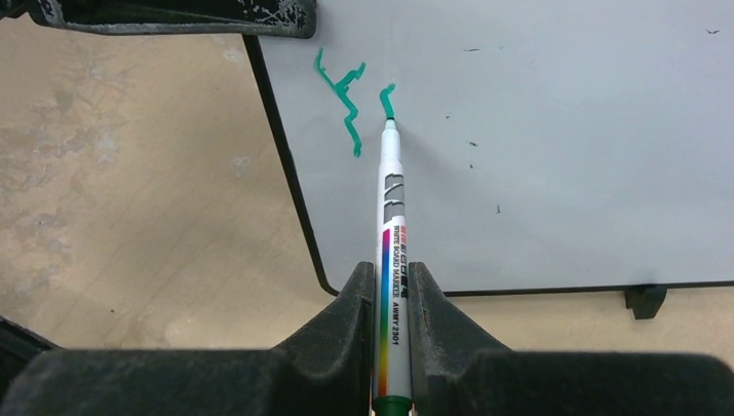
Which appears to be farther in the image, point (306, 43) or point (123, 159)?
point (123, 159)

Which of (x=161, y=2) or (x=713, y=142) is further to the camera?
(x=713, y=142)

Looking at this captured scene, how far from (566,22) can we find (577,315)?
221 millimetres

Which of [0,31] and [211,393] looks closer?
[211,393]

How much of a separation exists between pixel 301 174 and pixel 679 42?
6.86 inches

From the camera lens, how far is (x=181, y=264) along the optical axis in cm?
34.2

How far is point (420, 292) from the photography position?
4.42 inches

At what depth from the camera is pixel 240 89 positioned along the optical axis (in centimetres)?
36.1

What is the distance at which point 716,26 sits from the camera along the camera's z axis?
0.528 feet

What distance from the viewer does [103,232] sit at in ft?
1.153

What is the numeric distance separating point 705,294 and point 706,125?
175mm

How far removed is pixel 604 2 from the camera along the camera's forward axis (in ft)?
0.518

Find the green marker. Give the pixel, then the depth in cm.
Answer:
(391, 193), 16.3 cm

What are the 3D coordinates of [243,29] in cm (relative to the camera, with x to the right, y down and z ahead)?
(-4.4, -6.3, 16.4)

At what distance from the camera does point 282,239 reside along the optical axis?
338mm

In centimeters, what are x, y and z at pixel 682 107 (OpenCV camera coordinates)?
(13.8, -4.4, 18.7)

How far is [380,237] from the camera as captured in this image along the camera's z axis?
0.150 meters

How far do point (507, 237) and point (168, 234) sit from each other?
24.9cm
